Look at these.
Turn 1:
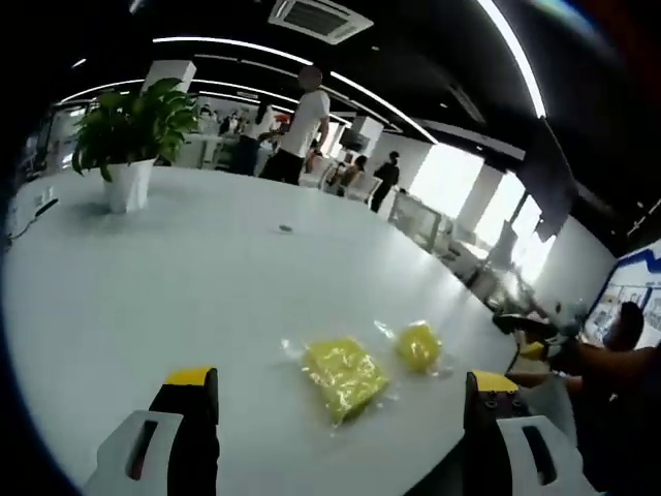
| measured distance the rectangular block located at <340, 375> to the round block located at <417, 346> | 15.3 cm |
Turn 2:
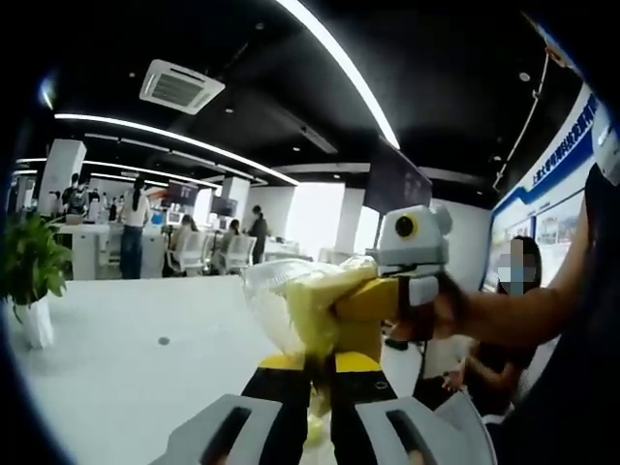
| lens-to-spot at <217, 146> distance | 329.9 cm |
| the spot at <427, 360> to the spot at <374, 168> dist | 73.3 cm |
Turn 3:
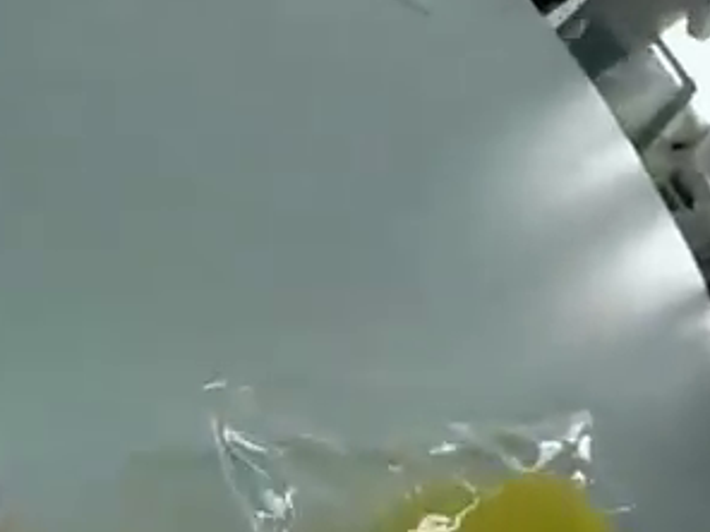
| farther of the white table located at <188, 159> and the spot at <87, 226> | The white table located at <188, 159> |
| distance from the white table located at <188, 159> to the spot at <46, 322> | 6.6 cm |
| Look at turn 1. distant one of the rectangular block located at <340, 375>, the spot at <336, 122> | The spot at <336, 122> |
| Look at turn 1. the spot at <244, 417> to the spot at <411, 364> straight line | 25.0 cm |
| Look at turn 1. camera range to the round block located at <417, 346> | 30.6 cm |
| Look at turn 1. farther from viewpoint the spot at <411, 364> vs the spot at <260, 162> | The spot at <260, 162> |
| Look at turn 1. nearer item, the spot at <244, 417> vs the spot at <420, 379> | The spot at <244, 417> |
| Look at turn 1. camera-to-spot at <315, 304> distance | 33.5 cm |
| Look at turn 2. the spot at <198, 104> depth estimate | 169.5 cm |
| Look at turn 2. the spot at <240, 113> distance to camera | 225.4 cm |
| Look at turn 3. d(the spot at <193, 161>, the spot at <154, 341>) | 5.9 cm |
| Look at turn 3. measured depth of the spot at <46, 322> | 10.2 cm |
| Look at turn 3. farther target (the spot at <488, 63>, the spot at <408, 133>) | The spot at <488, 63> |
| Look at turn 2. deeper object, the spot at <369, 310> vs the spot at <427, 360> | The spot at <427, 360> |
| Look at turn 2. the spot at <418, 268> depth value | 20.9 cm |
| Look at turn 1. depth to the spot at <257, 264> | 35.3 cm |
